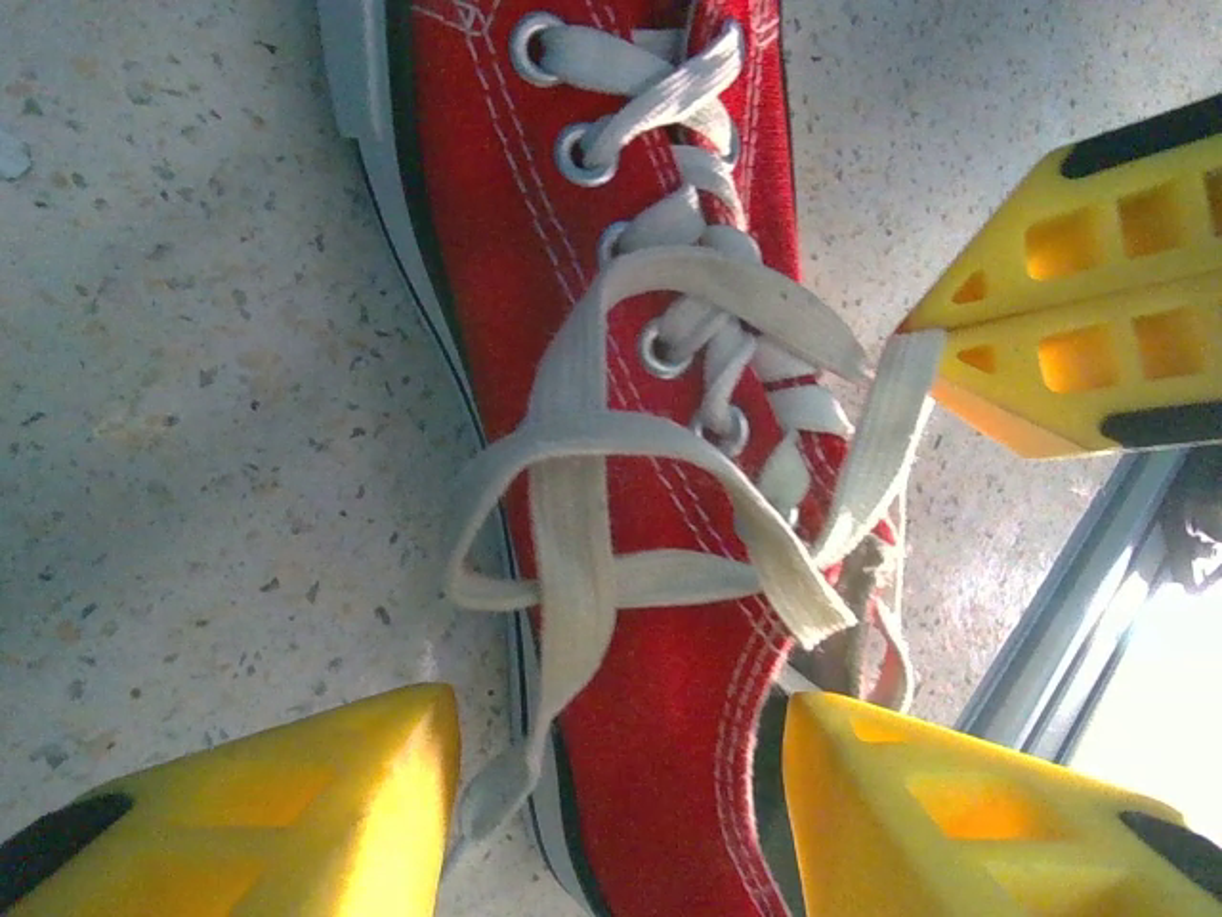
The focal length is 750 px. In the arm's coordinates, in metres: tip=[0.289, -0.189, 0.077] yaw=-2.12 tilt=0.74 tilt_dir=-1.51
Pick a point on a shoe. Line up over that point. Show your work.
Shoe: at (579, 170)
Where the gripper would land: (563, 695)
Gap right in the image ≈ 0.009 m
Gap up in the image ≈ 0.076 m
Image right, in the arm's axes = (cos(yaw), sin(yaw)) = (cos(-2.12), sin(-2.12)) = (-0.522, -0.853)
Image up, in the arm's axes = (-sin(yaw), cos(yaw)) = (0.853, -0.522)
Move = gap right * image right + gap up * image up = 0.009 * (-0.522, -0.853) + 0.076 * (0.853, -0.522) = (0.060, -0.047) m
New position = tip + move = (0.289, -0.189) + (0.060, -0.047) = (0.349, -0.236) m
Distance to move = sqrt(0.060^2 + (-0.047)^2) = 0.076 m
Lined up to begin with (within 0.02 m)? 0.076 >= 0.02, so no
